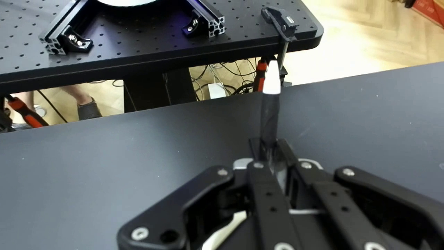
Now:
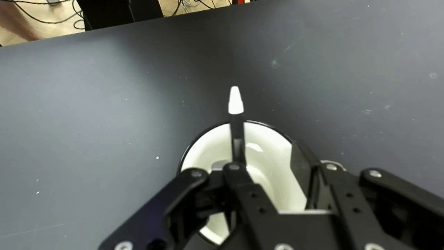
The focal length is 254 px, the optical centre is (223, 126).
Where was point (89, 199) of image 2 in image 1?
out of view
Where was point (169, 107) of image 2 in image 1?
hidden
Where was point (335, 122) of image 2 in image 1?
hidden
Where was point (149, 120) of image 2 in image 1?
hidden
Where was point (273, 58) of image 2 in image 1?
[290, 142]
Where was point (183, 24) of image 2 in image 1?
[211, 108]
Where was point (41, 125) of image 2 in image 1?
[86, 197]
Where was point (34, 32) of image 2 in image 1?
[78, 88]
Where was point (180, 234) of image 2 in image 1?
on the gripper
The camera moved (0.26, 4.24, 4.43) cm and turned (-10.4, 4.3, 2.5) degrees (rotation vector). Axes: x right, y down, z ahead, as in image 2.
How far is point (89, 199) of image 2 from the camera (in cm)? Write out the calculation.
Same point in image 1: out of view, so can't triangulate
Depth ≈ 25.2 cm
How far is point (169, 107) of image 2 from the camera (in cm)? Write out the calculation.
Same point in image 1: hidden, so can't triangulate
Depth ≈ 30.2 cm
